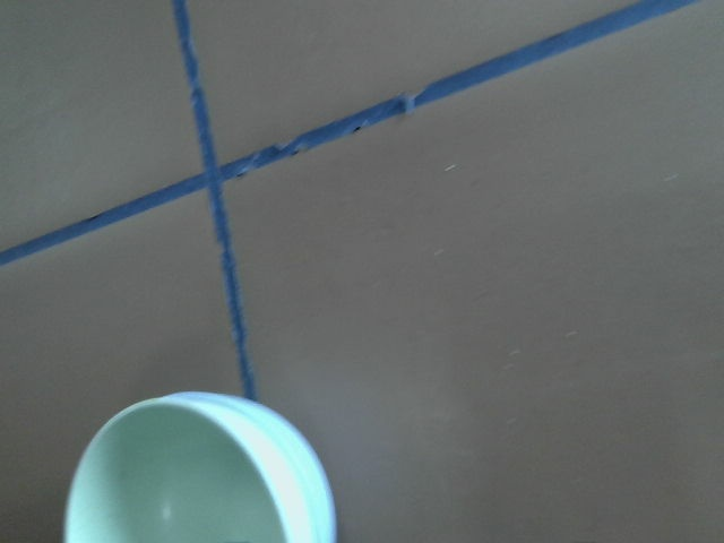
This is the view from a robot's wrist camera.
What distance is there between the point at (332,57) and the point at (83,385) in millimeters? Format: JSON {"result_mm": 258}
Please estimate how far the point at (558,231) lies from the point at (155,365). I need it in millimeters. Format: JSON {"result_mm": 244}
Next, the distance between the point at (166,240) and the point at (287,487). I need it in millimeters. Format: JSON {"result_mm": 172}
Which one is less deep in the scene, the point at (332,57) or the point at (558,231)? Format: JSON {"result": "point at (558,231)"}
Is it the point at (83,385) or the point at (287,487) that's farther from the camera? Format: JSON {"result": "point at (83,385)"}
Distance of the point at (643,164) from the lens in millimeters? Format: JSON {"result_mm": 237}
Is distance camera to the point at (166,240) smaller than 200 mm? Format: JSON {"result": false}
